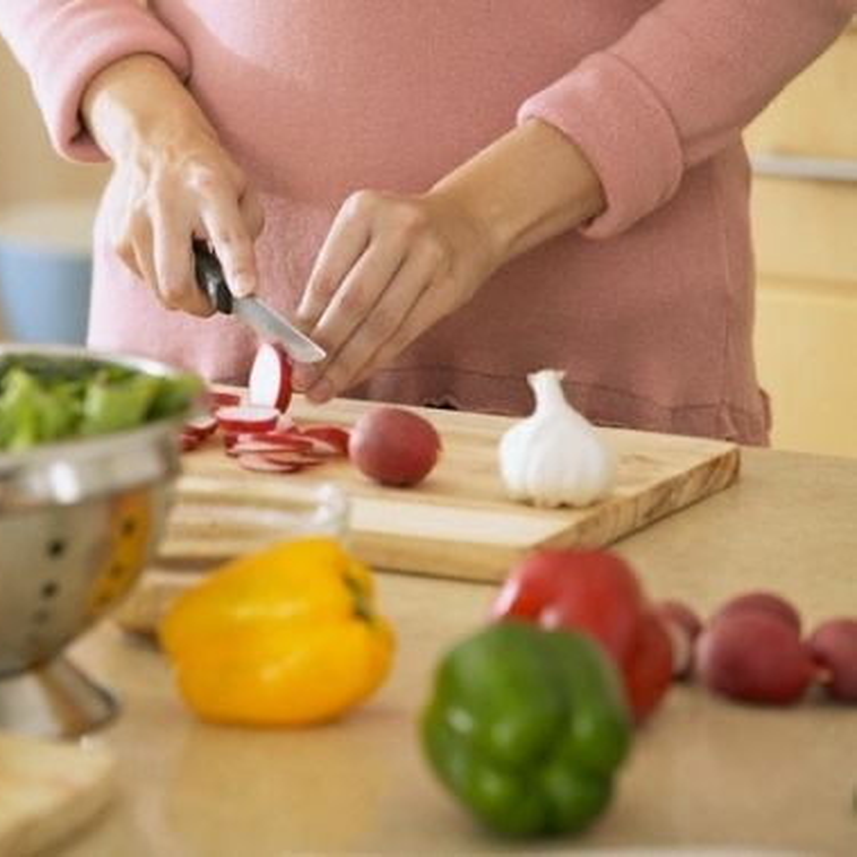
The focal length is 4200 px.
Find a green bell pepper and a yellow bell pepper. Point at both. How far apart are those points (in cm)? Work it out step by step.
Green bell pepper: at (527, 729), depth ≈ 176.0 cm
Yellow bell pepper: at (279, 636), depth ≈ 191.4 cm
Offset in the image plane ≈ 10.7 cm
Depth offset = 191.4 - 176.0 = 15.4 cm
Total distance = sqrt(offset in the image plane^2 + depth offset^2) = sqrt(10.7^2 + 15.4^2) = 18.8 cm
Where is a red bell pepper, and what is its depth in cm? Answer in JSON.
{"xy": [595, 613], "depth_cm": 189.7}
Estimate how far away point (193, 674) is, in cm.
193.4
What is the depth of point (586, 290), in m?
2.744
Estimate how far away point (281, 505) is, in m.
2.088
